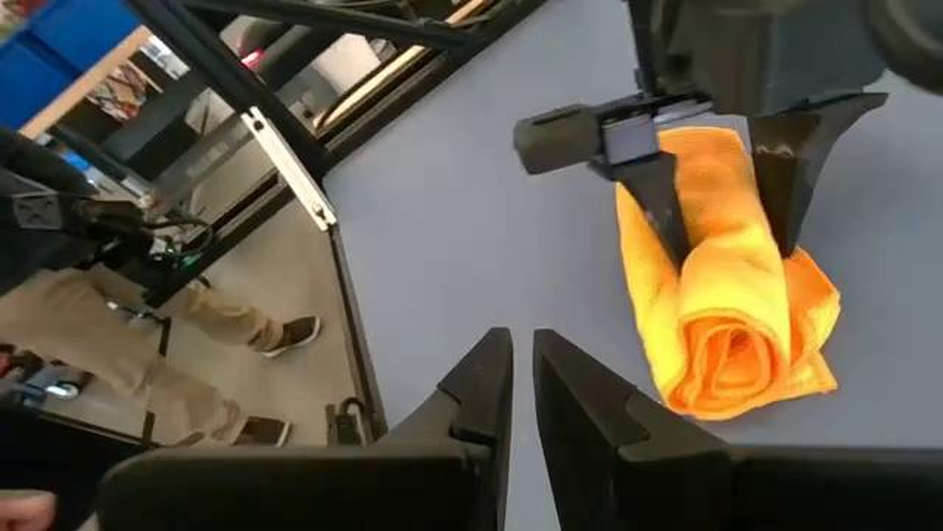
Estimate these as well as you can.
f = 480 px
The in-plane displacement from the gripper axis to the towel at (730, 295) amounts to 9.9 cm right and 2.8 cm down.
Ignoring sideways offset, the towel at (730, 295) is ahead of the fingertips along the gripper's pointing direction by 9.4 cm.
